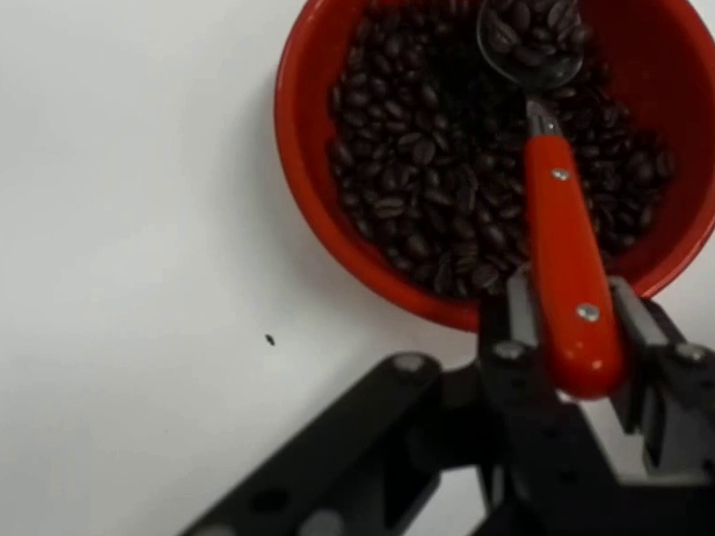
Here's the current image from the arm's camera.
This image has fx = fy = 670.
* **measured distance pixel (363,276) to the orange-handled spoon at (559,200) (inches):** 2.7
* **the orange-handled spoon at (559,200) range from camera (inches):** 6.7
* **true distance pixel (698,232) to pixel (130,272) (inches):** 8.4
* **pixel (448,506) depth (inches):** 9.8
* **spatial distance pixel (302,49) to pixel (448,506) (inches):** 6.7
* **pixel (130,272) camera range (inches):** 10.9
